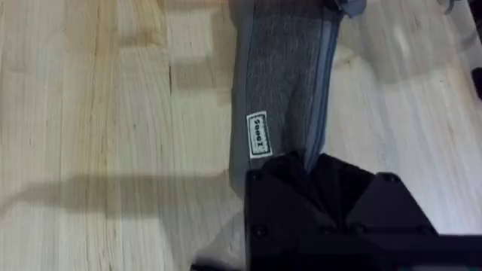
sensor-to-small white label distance: 22.6 centimeters
physical length of the small white label: 3.7 centimeters
